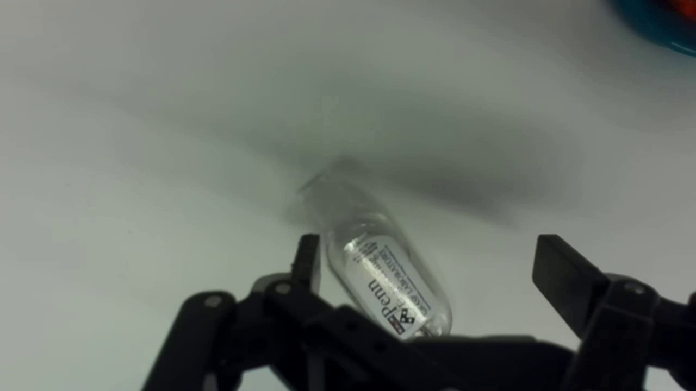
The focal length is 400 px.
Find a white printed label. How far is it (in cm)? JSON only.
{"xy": [395, 295], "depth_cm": 17.2}
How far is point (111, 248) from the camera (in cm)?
19.5
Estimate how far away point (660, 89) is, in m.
0.182
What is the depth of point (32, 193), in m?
0.192
